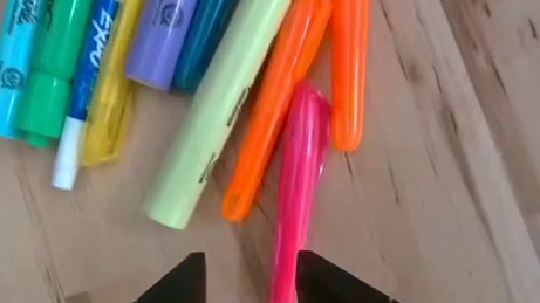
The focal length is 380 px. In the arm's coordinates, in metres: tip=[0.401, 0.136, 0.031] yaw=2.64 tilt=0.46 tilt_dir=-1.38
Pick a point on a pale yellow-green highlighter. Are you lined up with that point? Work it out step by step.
Pale yellow-green highlighter: pixel (214, 108)
Spot straight below the gripper: (275, 252)
Gap right in the picture ≈ -0.019 m
Gap up in the picture ≈ 0.052 m
Picture right, in the arm's axes = (cos(yaw), sin(yaw)) = (cos(2.64), sin(2.64)) = (-0.877, 0.481)
Picture up, in the arm's axes = (-sin(yaw), cos(yaw)) = (-0.481, -0.877)
Move = gap right × picture right + gap up × picture up = -0.019 × (-0.877, 0.481) + 0.052 × (-0.481, -0.877) = (-0.008, -0.055) m
New position = tip + move = (0.401, 0.136) + (-0.008, -0.055) = (0.393, 0.081) m
Distance to move = √((-0.008)² + (-0.055)²) = 0.056 m
Lined up (within 0.02 m)? 0.056 ≥ 0.02, so no
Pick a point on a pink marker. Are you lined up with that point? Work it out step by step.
Pink marker: pixel (293, 201)
Spot straight below the gripper: (275, 252)
Gap right in the picture ≈ 0.007 m
Gap up in the picture ≈ 0.019 m
Picture right, in the arm's axes = (cos(yaw), sin(yaw)) = (cos(2.64), sin(2.64)) = (-0.877, 0.481)
Picture up, in the arm's axes = (-sin(yaw), cos(yaw)) = (-0.481, -0.877)
Move = gap right × picture right + gap up × picture up = 0.007 × (-0.877, 0.481) + 0.019 × (-0.481, -0.877) = (-0.015, -0.013) m
New position = tip + move = (0.401, 0.136) + (-0.015, -0.013) = (0.386, 0.123) m
Distance to move = √((-0.015)² + (-0.013)²) = 0.01985 m
Lined up (within 0.02 m)? 0.01985 < 0.02, so yes
